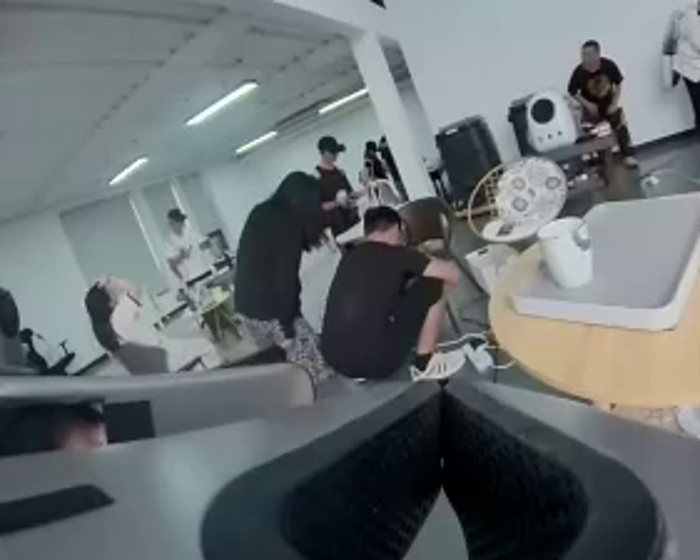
closer to viewer the spot at pixel x=350, y=125 vs the cup at x=566, y=252:
The cup at x=566, y=252.
distant one of the spot at pixel x=676, y=297, the spot at pixel x=123, y=6:
The spot at pixel x=123, y=6.
the spot at pixel x=190, y=342 camera range:
9.9 ft.
the spot at pixel x=621, y=352 depth estimate:
1.2 ft.
the spot at pixel x=369, y=319 distance to camera:
5.2 ft.
